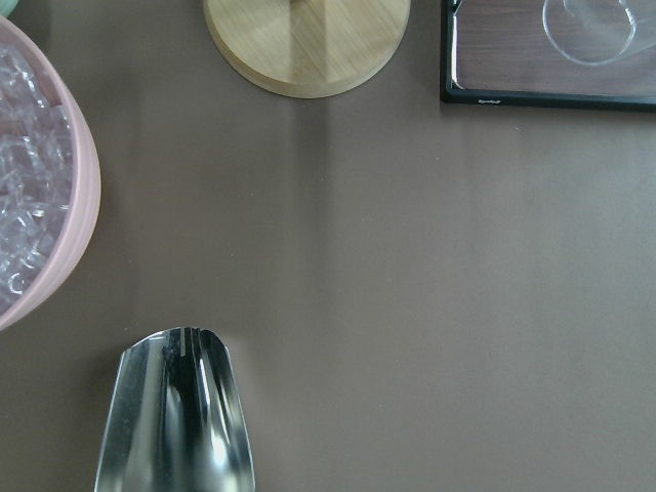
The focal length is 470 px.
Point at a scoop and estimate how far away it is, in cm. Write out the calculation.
Position in the image: (176, 438)
Edge pixels: (110, 409), (241, 409)
Span in pixels = 241 - 110 = 131 px
Actual span ≈ 8.3 cm
Depth = focal length × actual span / span in pixels = 470 × 8.3 / 131 = 29.8 cm
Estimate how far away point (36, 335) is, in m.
0.327
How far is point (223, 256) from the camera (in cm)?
33.4
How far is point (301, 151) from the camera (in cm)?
34.1
